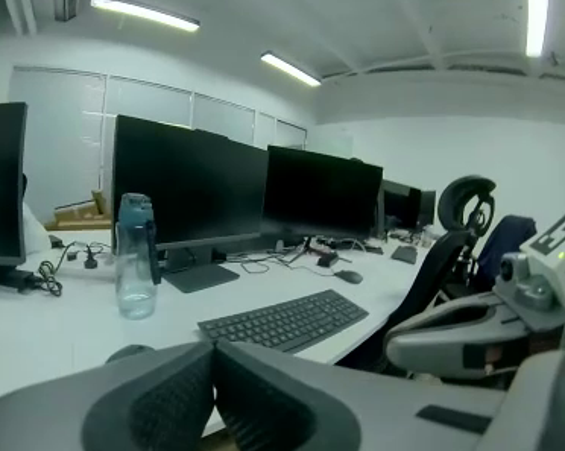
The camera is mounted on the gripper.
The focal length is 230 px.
- Checking: how far is the point at column 395, row 149 from the point at column 26, row 163?
(a) 10.38 m
(b) 5.13 m
(c) 7.30 m
(d) 14.76 m
- b
- Is the point at column 316, row 79 nearer to the camera than the point at column 64, row 286, or the other way round?
(a) the point at column 64, row 286
(b) the point at column 316, row 79
- a
- How far does the camera sit from the point at column 219, row 280?
(a) 0.65 m
(b) 0.95 m
- a
